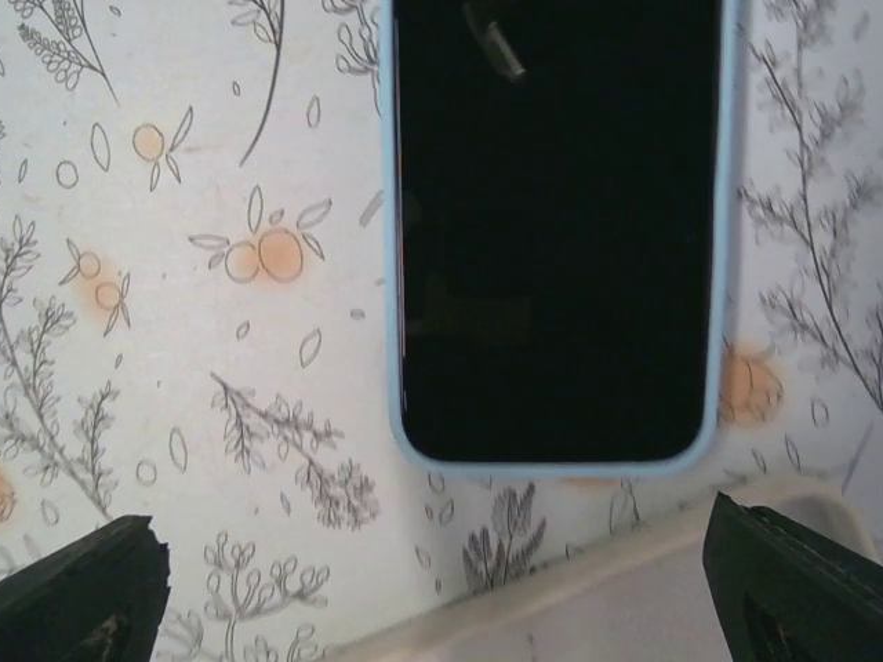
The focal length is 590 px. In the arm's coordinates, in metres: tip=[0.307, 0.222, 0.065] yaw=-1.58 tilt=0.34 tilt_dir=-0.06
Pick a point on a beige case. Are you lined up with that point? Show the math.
Beige case: pixel (614, 603)
Going straight down, the gripper lands at: (447, 459)
Offset right in the picture ≈ 0.043 m
Offset up in the picture ≈ -0.043 m
Picture right, in the arm's axes = (cos(yaw), sin(yaw)) = (cos(-1.58), sin(-1.58)) = (-0.009, -1.000)
Picture up, in the arm's axes = (-sin(yaw), cos(yaw)) = (1.000, -0.009)
Move = offset right · picture right + offset up · picture up = 0.043 · (-0.009, -1.000) + (-0.043) · (1.000, -0.009) = (-0.043, -0.043) m
Goal = tip + move = (0.307, 0.222) + (-0.043, -0.043) = (0.264, 0.179) m
Length of the move = √((-0.043)² + (-0.043)²) = 0.061 m
Lined up (within 0.02 m)? 0.061 ≥ 0.02, so no
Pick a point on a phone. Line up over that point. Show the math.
Phone: pixel (556, 102)
Going straight down, the gripper lands at: (447, 459)
Offset right in the picture ≈ 0.025 m
Offset up in the picture ≈ 0.081 m
Picture right, in the arm's axes = (cos(yaw), sin(yaw)) = (cos(-1.58), sin(-1.58)) = (-0.009, -1.000)
Picture up, in the arm's axes = (-sin(yaw), cos(yaw)) = (1.000, -0.009)
Move = offset right · picture right + offset up · picture up = 0.025 · (-0.009, -1.000) + 0.081 · (1.000, -0.009) = (0.081, -0.026) m
Goal = tip + move = (0.307, 0.222) + (0.081, -0.026) = (0.388, 0.196) m
Length of the move = √(0.081² + (-0.026)²) = 0.085 m
Lined up to begin with (within 0.02 m)? 0.085 ≥ 0.02, so no
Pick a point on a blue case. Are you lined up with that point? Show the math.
Blue case: pixel (679, 462)
Going straight down, the gripper lands at: (447, 459)
Offset right in the picture ≈ 0.055 m
Offset up in the picture ≈ -0.001 m
Picture right, in the arm's axes = (cos(yaw), sin(yaw)) = (cos(-1.58), sin(-1.58)) = (-0.009, -1.000)
Picture up, in the arm's axes = (-sin(yaw), cos(yaw)) = (1.000, -0.009)
Move = offset right · picture right + offset up · picture up = 0.055 · (-0.009, -1.000) + (-0.001) · (1.000, -0.009) = (-0.001, -0.055) m
Goal = tip + move = (0.307, 0.222) + (-0.001, -0.055) = (0.306, 0.167) m
Length of the move = √((-0.001)² + (-0.055)²) = 0.055 m
Lined up (within 0.02 m)? 0.055 ≥ 0.02, so no
